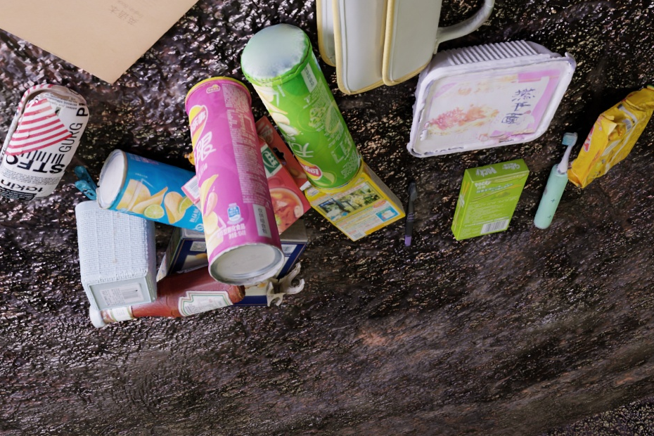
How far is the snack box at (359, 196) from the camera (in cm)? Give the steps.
Edge pixels: (302, 187), (405, 215)
True span parallel to the image plane ~ 14.5 cm
Span in pixels = sqrt((405 - 302)**2 + (215 - 187)**2) = 107 px
Focal length ~ 650 px
Depth = focal length * true span / span in pixels = 650 * 14.5 / 107 = 88.1 cm
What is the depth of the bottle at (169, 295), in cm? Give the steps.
Edge pixels: (92, 321), (244, 286)
True span parallel to the image plane ~ 20.9 cm
Span in pixels = sqrt((244 - 92)**2 + (321 - 286)**2) = 156 px
Depth = focal length * true span / span in pixels = 650 * 20.9 / 156 = 87.1 cm
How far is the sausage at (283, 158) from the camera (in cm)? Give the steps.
Edge pixels: (184, 155), (300, 165)
True span parallel to the image plane ~ 14.0 cm
Span in pixels = sqrt((300 - 184)**2 + (165 - 155)**2) = 116 px
Depth = focal length * true span / span in pixels = 650 * 14.0 / 116 = 78.4 cm
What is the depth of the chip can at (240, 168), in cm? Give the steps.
Edge pixels: (219, 76), (249, 285)
True span parallel to the image plane ~ 20.8 cm
Span in pixels = sqrt((249 - 219)**2 + (285 - 76)**2) = 211 px
Depth = focal length * true span / span in pixels = 650 * 20.8 / 211 = 64.1 cm
